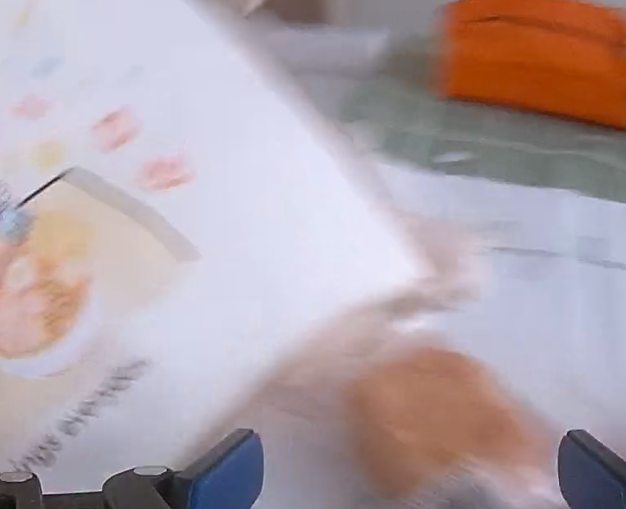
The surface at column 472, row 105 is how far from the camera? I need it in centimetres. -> About 43.2 centimetres
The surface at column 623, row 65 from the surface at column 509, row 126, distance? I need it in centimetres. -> About 9.5 centimetres
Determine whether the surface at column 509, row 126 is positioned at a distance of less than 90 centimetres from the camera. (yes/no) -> Yes
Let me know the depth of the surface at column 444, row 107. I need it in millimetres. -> About 429 millimetres
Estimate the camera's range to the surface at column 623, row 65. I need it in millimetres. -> About 377 millimetres
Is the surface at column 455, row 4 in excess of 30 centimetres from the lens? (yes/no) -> Yes
